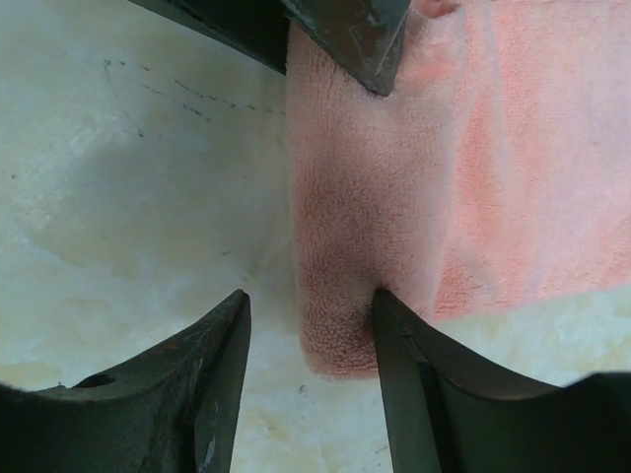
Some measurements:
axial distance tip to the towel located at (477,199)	3.4 cm.
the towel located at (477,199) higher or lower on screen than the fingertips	Higher.
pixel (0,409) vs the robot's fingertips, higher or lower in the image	Lower.
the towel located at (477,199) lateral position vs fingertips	Right: 6.1 cm.
